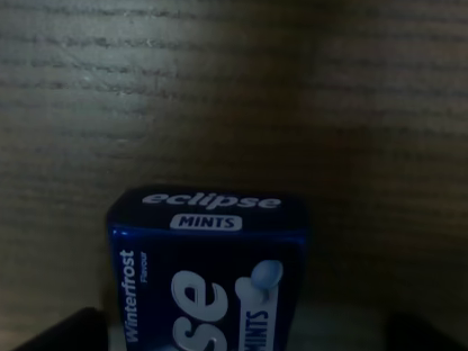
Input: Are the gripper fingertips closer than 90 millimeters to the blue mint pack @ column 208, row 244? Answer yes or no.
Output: Yes
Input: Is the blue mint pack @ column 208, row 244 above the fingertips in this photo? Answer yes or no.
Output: Yes
